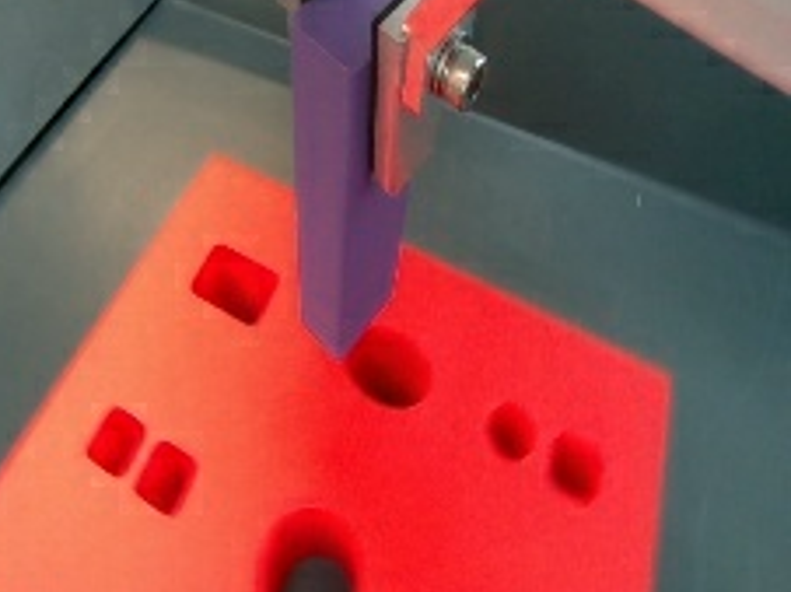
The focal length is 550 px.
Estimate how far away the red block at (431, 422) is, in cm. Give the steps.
Actual size ~ 25.3 cm
Endpoints: (33, 422), (666, 422)
Size in pixels = 666 - 33 = 633 px
Depth = focal length * actual size / size in pixels = 550 * 25.3 / 633 = 22.0 cm
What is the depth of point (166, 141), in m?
0.361
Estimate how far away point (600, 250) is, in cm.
31.5
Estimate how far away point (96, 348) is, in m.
0.234
